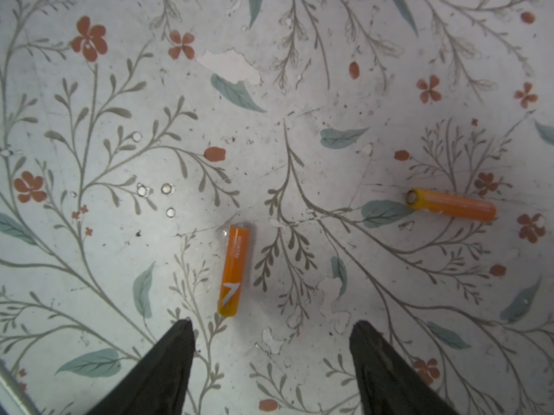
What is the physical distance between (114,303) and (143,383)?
7.9 cm

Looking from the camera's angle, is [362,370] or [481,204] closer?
[362,370]

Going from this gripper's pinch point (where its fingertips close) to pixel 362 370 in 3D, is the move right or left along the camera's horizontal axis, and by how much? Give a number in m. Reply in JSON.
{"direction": "right", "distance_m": 0.034}

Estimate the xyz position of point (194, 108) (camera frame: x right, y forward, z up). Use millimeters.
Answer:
(-43, 119, 49)

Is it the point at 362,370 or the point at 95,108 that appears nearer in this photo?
the point at 362,370

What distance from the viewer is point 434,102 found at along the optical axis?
126 mm

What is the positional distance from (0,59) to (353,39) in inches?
7.08

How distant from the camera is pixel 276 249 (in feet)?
0.416

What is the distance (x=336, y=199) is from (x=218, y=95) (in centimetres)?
8.1

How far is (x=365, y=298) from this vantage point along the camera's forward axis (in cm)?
13.1

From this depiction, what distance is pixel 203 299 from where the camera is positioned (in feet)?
0.415

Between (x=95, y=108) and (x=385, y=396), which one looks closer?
(x=385, y=396)

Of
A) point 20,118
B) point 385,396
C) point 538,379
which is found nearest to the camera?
point 385,396

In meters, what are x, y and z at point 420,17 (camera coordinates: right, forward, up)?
(0.076, 0.123, 0.095)

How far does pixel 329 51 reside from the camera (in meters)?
0.121

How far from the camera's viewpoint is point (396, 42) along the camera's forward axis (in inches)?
4.84

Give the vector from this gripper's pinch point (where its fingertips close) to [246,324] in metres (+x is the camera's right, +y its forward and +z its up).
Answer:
(-0.014, 0.033, -0.012)

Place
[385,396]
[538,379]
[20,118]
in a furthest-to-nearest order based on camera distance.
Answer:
[538,379] → [20,118] → [385,396]

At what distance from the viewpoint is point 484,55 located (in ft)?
0.413

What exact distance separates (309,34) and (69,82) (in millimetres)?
125

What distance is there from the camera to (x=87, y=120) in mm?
117

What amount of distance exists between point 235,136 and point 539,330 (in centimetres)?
20.2

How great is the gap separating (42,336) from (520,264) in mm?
266

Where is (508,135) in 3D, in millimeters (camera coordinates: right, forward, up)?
(128, 130, 38)

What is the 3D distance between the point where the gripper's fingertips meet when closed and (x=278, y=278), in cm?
3.5

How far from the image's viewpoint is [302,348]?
0.431ft

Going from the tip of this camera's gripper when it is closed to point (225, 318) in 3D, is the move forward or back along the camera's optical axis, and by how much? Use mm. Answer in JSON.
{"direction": "forward", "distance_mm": 32}
